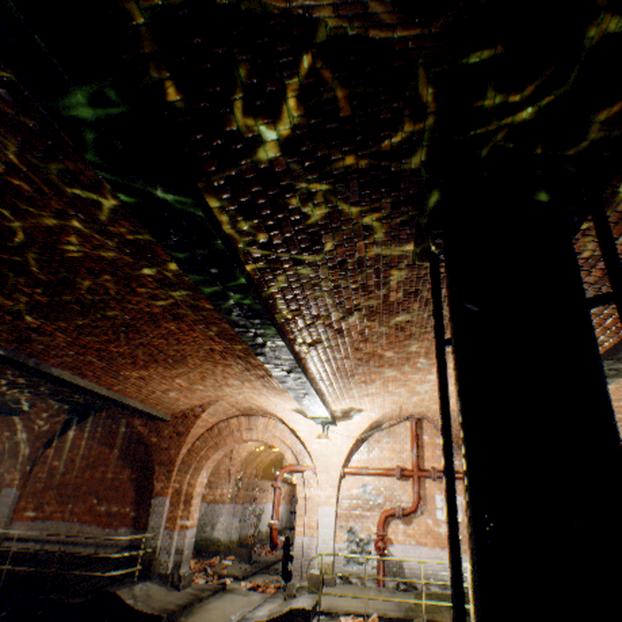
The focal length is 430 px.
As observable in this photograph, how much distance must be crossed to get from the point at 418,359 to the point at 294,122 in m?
5.96

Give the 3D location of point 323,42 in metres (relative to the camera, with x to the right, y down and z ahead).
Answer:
(0.07, -1.54, 2.37)

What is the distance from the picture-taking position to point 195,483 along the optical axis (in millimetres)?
13752

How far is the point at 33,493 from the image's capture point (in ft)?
47.3

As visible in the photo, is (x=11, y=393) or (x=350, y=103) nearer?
(x=350, y=103)

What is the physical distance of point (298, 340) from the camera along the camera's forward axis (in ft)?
21.4

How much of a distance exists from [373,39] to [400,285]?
3.22 meters

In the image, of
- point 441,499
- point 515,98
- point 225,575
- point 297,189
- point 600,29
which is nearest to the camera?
point 600,29

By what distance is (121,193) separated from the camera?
320 cm

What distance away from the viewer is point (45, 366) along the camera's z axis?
8.53 metres

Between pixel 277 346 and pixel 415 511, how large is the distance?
8590mm

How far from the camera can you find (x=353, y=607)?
1094 centimetres

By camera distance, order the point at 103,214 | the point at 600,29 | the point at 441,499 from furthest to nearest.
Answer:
the point at 441,499 > the point at 103,214 > the point at 600,29

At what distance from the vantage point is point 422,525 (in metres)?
12.3

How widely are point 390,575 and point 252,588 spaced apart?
489 cm

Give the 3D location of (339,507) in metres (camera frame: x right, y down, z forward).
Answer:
(0.84, 5.56, 12.81)

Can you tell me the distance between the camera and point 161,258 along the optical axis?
14.9 ft

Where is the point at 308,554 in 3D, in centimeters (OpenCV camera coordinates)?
(-5, 661, 1240)

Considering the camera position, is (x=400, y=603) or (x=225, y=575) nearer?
(x=400, y=603)

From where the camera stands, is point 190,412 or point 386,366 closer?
point 386,366

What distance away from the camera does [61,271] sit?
220 inches

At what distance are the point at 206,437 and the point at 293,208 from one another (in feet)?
38.9

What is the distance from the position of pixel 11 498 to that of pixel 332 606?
1041 cm
